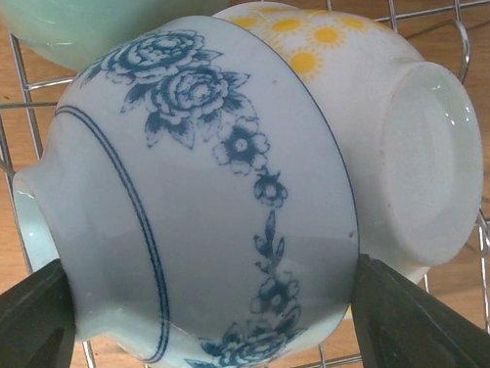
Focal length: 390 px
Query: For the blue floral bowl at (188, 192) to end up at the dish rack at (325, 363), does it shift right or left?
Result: right
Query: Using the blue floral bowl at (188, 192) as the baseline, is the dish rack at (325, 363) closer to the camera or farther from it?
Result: farther
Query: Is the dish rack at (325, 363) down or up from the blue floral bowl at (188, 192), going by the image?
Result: down
